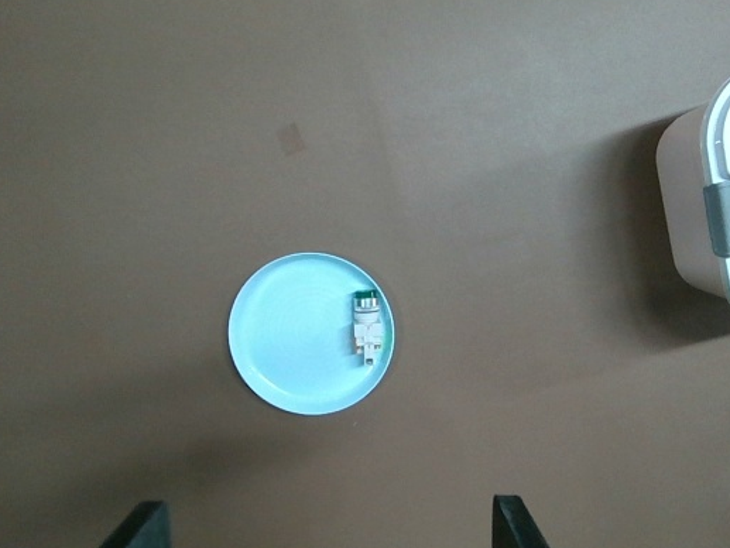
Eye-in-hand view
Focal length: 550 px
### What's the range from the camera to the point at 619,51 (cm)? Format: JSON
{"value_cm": 59.4}

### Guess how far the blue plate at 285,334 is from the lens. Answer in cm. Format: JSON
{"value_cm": 62.1}

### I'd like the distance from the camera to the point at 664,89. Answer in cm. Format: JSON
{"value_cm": 59.7}

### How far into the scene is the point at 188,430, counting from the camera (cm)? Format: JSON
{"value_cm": 63.3}

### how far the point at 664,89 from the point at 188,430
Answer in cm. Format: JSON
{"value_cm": 65.6}

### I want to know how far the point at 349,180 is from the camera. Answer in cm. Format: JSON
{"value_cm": 60.6}

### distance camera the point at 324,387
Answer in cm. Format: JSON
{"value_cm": 62.7}

